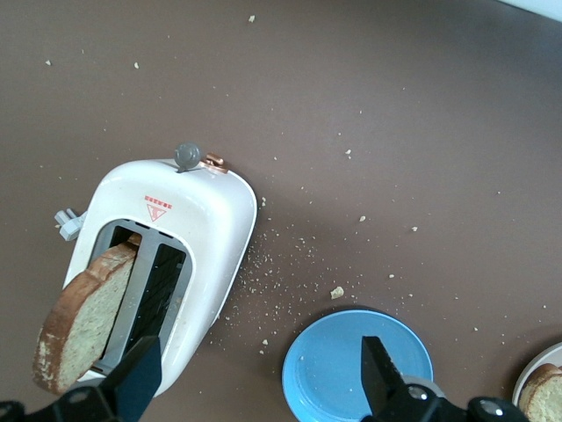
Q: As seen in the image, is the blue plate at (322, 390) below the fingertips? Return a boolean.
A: True
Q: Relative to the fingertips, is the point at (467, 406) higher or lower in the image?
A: Lower
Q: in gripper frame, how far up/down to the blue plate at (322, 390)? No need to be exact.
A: Down 21 cm
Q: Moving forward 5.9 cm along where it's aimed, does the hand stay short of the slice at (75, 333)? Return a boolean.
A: True
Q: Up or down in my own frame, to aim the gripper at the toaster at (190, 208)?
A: Up
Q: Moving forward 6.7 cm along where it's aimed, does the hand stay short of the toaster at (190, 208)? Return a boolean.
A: True
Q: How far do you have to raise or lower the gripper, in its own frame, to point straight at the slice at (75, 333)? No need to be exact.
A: Down 3 cm
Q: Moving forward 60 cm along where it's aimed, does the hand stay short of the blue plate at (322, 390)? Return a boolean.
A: False
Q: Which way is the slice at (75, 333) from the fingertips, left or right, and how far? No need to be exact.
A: Left 14 cm
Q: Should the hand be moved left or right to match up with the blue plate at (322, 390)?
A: Right
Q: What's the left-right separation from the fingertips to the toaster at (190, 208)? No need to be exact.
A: Left 7 cm
